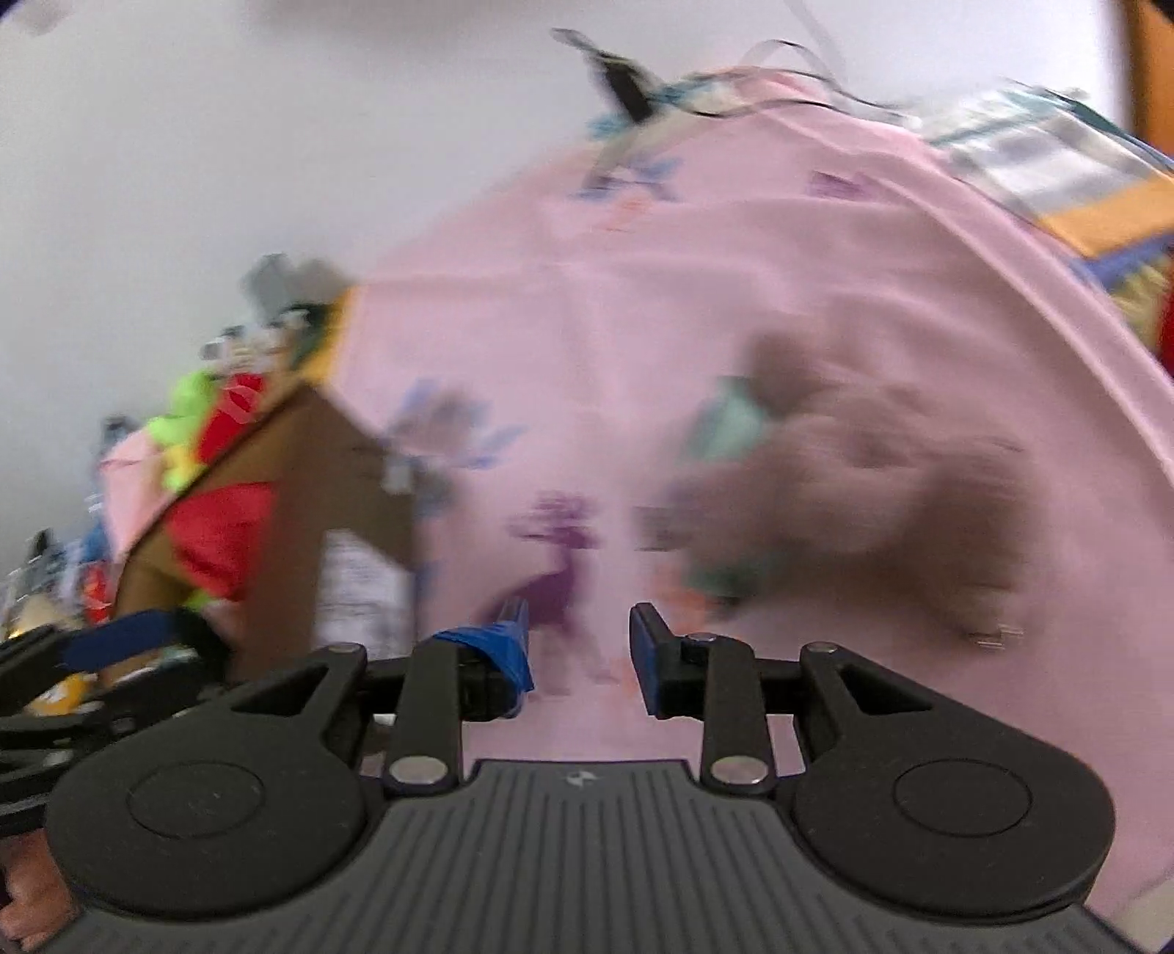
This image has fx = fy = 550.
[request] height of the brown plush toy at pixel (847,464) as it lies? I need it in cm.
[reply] It stands 6.4 centimeters high.
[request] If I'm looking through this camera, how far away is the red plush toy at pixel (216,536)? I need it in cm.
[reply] Estimated at 30.1 centimeters.
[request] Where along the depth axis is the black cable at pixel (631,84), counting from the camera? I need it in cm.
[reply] Around 41.5 centimeters.
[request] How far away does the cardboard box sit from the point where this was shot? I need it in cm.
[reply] Roughly 26.0 centimeters from the viewpoint.
